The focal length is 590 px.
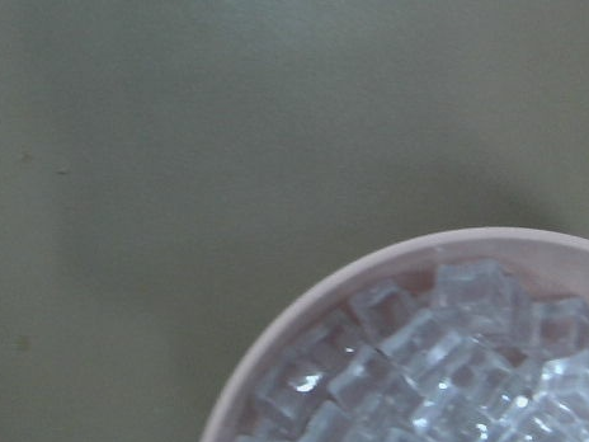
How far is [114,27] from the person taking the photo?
30.0 cm

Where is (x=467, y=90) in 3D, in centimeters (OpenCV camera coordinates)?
(8.7, -6.5, 29.7)

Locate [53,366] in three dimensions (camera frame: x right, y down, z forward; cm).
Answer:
(-12.0, 7.2, 28.9)

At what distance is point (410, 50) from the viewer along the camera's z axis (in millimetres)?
299

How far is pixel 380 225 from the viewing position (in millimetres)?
293

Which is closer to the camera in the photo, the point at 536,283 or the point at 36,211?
the point at 536,283

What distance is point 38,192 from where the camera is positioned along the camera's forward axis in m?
0.294

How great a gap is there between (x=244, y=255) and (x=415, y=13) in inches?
5.92

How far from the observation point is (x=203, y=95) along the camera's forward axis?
0.297 metres

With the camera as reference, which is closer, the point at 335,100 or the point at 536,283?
the point at 536,283

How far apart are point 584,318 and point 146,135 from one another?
21.7cm

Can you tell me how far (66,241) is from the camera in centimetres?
29.3

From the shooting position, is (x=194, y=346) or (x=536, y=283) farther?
(x=194, y=346)

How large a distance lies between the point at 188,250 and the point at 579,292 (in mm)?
176

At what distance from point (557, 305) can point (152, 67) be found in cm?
21.9

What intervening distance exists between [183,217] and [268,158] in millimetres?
52

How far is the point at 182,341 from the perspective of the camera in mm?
289

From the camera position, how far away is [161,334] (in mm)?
289

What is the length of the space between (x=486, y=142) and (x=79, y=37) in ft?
0.702

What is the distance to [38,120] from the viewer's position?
0.297 metres

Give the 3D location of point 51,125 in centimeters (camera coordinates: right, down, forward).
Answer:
(-12.4, -4.9, 29.6)
